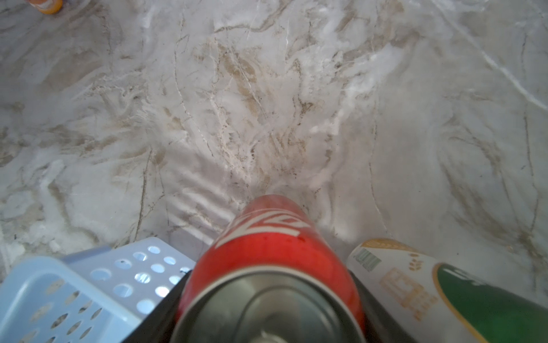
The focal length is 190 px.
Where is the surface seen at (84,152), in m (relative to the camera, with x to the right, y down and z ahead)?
(-0.174, -0.016, 0.180)

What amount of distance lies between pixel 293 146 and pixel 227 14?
13.4 cm

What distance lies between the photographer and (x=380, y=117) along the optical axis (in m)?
0.170

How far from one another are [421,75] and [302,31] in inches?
4.47

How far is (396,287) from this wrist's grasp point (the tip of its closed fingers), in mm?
64

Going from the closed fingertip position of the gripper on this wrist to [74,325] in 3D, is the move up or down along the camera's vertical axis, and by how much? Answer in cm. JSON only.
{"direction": "down", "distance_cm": 4.8}

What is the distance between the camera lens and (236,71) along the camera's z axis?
179mm

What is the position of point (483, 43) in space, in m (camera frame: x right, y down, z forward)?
(0.191, -0.106, 0.171)

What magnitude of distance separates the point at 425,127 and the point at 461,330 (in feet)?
0.493

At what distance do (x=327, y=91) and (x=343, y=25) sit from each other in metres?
0.061

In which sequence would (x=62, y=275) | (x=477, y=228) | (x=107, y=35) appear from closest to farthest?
(x=62, y=275) → (x=477, y=228) → (x=107, y=35)

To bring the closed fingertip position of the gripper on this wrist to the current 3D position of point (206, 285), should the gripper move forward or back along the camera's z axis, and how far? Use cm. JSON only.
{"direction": "back", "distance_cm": 3.8}

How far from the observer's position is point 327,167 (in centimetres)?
16.9

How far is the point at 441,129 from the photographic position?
0.167 m

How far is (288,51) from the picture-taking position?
179mm

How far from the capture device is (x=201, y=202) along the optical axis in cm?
17.2

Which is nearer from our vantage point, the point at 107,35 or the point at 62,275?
the point at 62,275

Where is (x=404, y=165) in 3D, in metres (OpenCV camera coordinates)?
(0.116, -0.004, 0.166)

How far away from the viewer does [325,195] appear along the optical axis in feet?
0.549

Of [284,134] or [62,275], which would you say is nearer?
[62,275]

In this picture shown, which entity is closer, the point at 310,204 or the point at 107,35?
the point at 310,204

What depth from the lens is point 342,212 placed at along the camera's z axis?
6.52 inches

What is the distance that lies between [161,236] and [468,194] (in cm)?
26.7

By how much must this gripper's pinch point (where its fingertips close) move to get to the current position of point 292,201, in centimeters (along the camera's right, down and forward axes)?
(1.8, -2.6, 6.9)

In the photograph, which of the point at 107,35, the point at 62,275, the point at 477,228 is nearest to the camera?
the point at 62,275

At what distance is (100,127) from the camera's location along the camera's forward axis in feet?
0.594

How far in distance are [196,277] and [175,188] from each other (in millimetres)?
128
